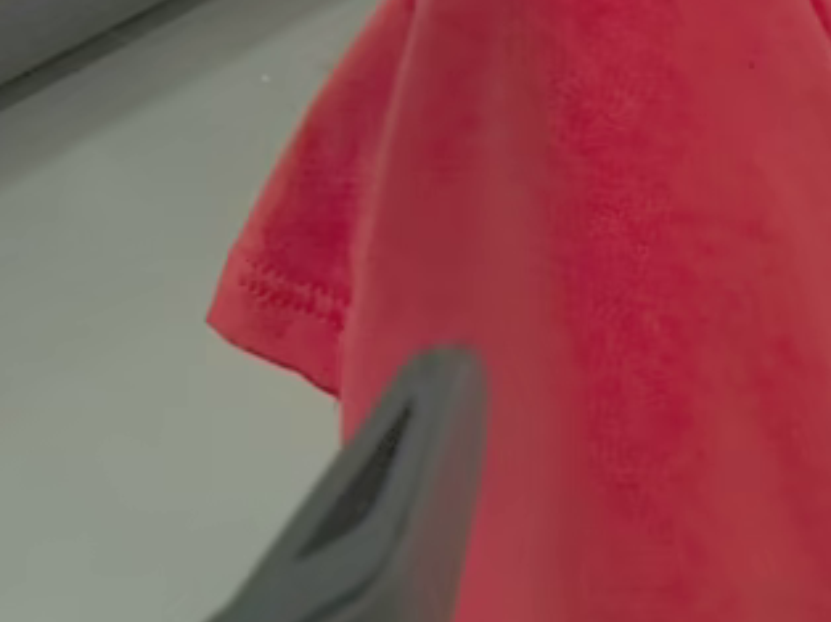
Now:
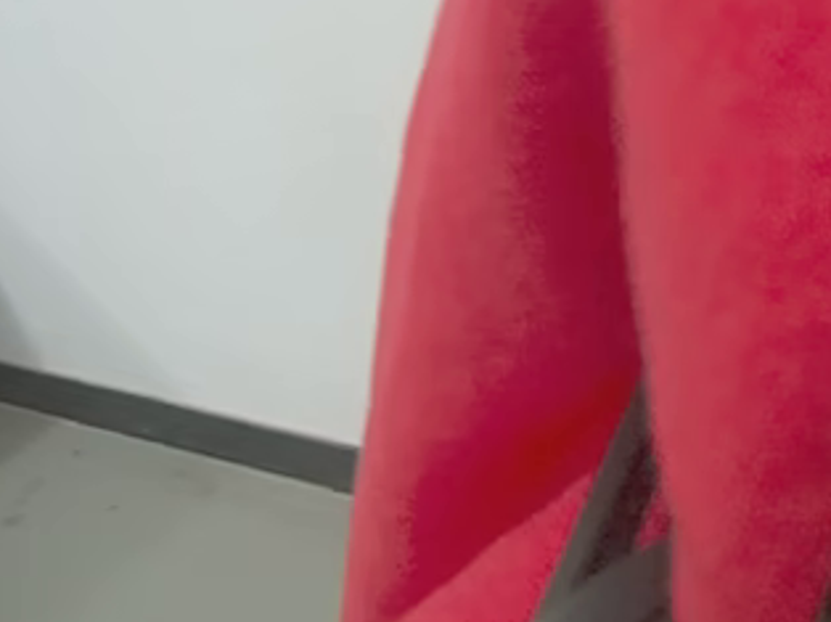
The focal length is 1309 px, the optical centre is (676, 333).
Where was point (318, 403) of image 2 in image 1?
hidden
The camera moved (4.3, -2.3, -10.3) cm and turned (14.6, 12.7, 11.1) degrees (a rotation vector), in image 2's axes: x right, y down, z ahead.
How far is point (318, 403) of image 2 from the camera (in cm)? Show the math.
In image 1: hidden, so can't triangulate
Depth ≈ 83.5 cm
